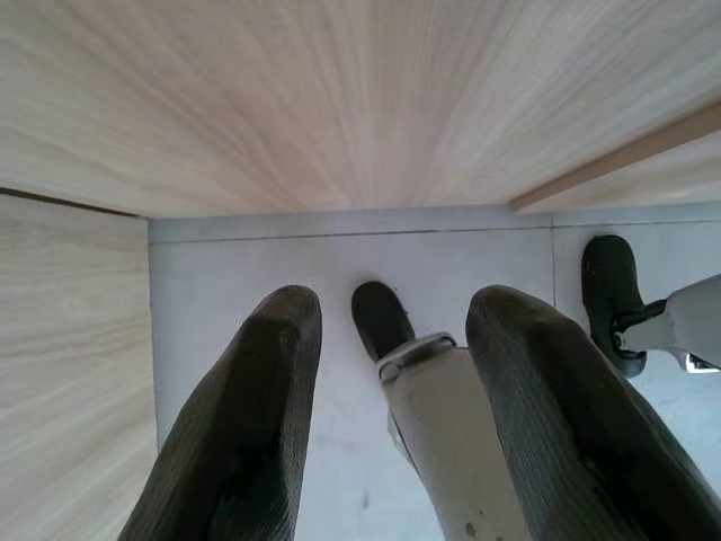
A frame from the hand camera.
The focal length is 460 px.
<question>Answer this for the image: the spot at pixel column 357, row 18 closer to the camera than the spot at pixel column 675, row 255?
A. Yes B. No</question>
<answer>A</answer>
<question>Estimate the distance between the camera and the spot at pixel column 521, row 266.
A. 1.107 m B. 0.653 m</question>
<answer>B</answer>
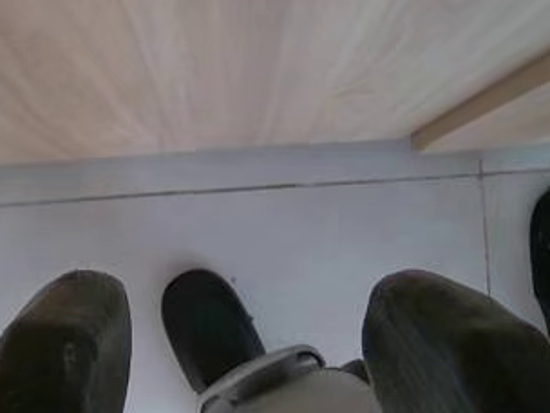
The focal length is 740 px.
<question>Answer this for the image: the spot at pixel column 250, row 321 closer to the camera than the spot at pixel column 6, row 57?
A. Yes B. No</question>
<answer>B</answer>
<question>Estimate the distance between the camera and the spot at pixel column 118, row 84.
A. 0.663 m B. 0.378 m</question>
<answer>B</answer>
